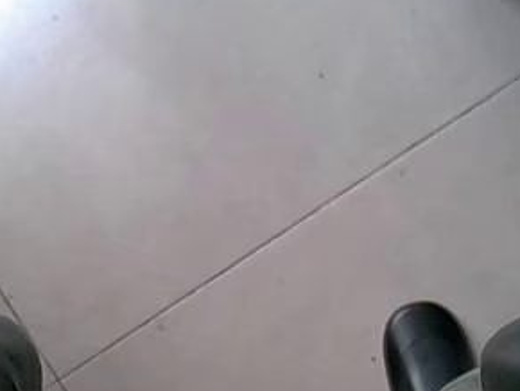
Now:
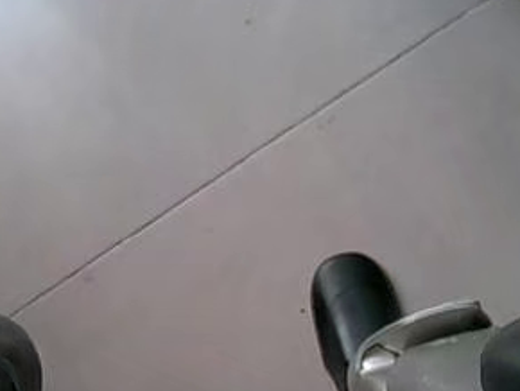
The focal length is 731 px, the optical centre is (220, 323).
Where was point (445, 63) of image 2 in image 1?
[516, 116]
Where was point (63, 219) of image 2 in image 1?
[137, 270]
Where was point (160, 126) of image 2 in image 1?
[232, 179]
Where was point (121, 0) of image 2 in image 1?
[194, 59]
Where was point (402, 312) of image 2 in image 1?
[473, 361]
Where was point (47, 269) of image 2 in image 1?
[121, 318]
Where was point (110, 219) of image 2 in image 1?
[183, 270]
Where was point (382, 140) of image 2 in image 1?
[453, 192]
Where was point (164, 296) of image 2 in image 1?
[235, 345]
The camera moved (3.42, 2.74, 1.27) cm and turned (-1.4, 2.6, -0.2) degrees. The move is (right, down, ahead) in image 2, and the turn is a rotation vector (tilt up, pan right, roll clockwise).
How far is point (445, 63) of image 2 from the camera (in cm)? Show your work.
Same point in image 1: (516, 116)
Lens distortion: small
With the camera's turn undone = (516, 116) rotated by (1.4, -2.6, 0.2) degrees = (481, 101)
Disparity in y = 101 - 63 = 38 px
Pixels from centre = 101 - 323 = -222 px
Depth = (focal length · move down - pixels from centre · move ahead) / disparity = (731 · 2.74 - (-222) · 1.27) / 38 = (2002.94 - (-281.94)) / 38 = 2284.88 / 38 = 60.1 cm
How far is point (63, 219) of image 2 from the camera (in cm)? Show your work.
Same point in image 1: (137, 270)
Lens distortion: small
With the camera's turn undone = (137, 270) rotated by (1.4, -2.6, 0.2) degrees = (103, 251)
Disparity in x = 103 - 63 = 40 px
Pixels from centre = 103 - 220 = -117 px
Depth = (focal length · move right - pixels from centre · move ahead) / disparity = (731 · 3.42 - (-117) · 1.27) / 40 = (2500.02 - (-148.59)) / 40 = 2648.61 / 40 = 66.2 cm
